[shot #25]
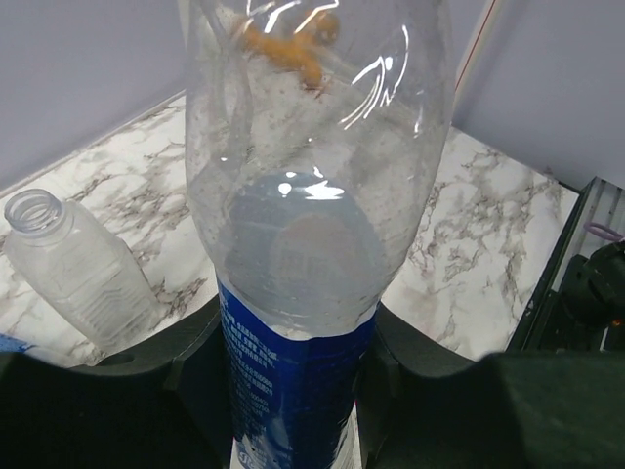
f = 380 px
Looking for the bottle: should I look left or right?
left
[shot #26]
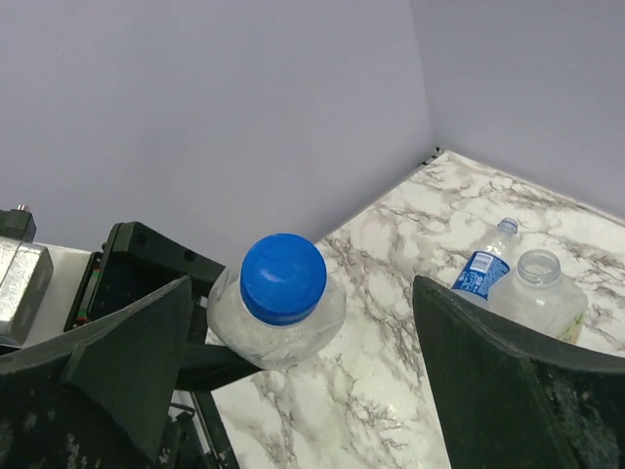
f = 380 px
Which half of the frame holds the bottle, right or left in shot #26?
right
